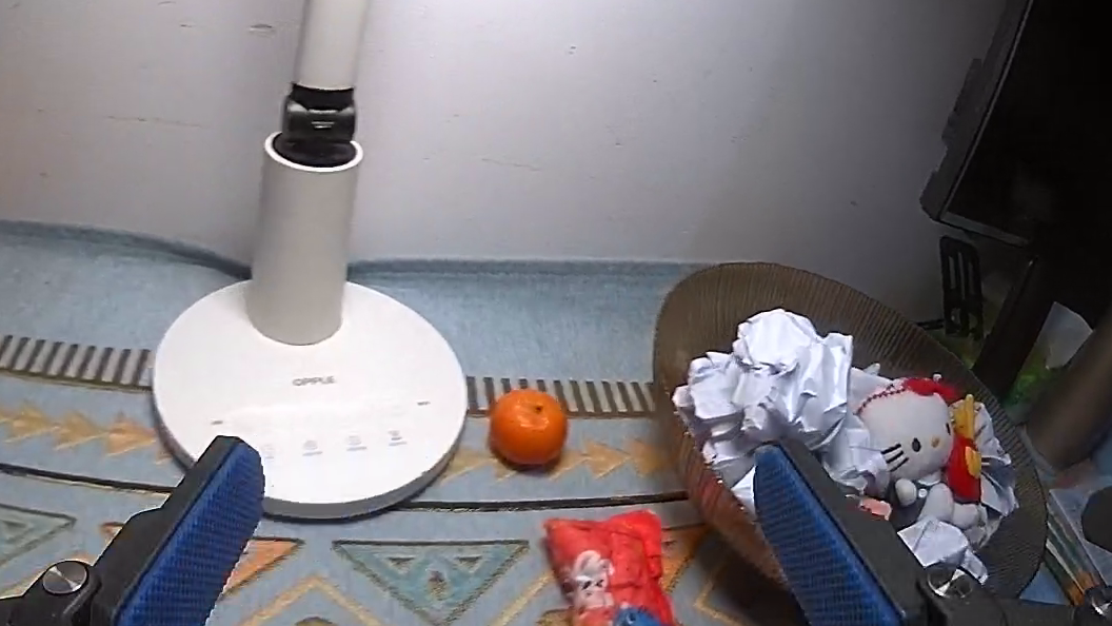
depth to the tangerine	11.9 inches
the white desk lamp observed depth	11.9 inches
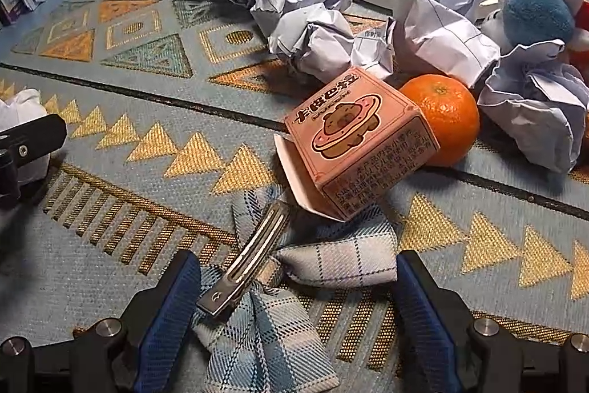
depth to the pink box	4.2 inches
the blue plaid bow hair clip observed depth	3.6 inches
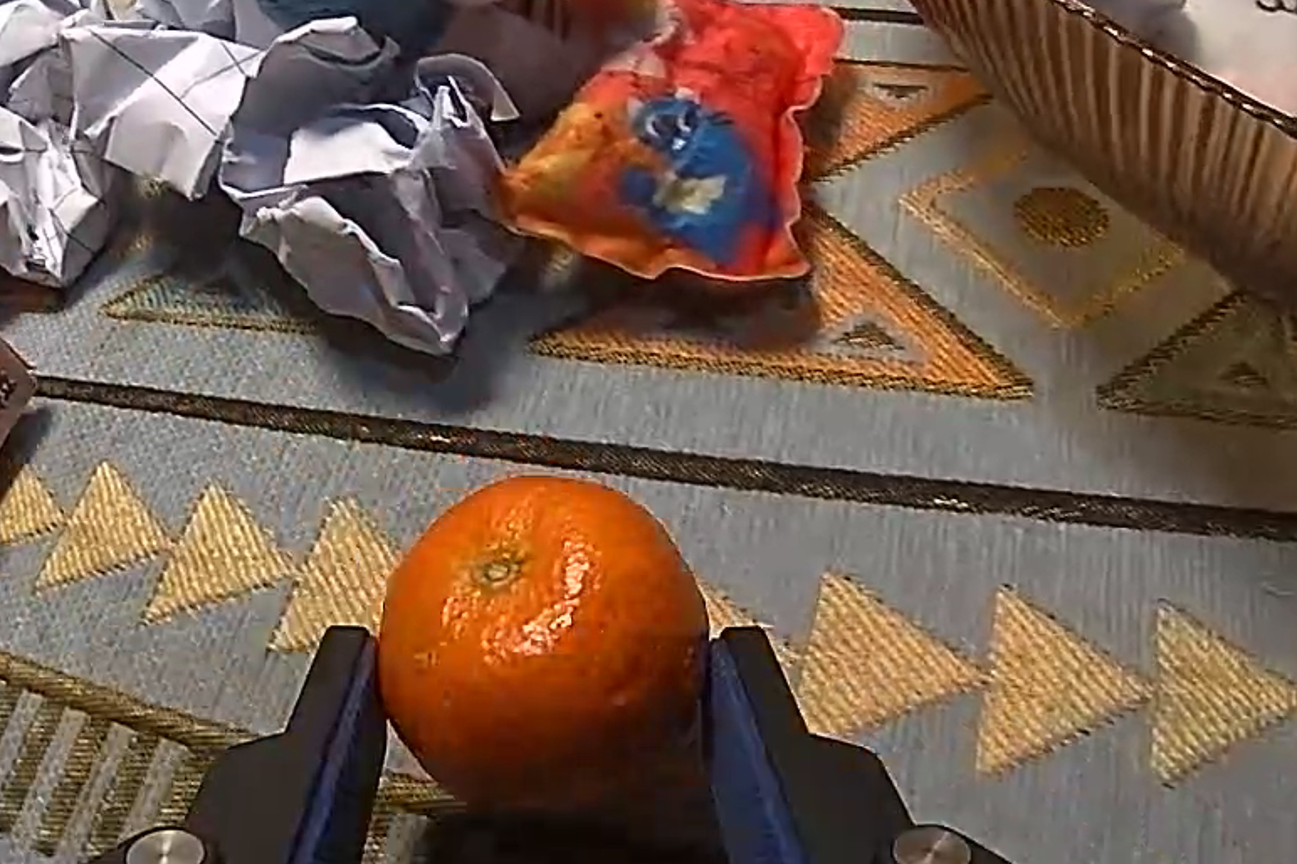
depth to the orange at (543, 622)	4.2 inches
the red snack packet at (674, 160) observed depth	6.8 inches
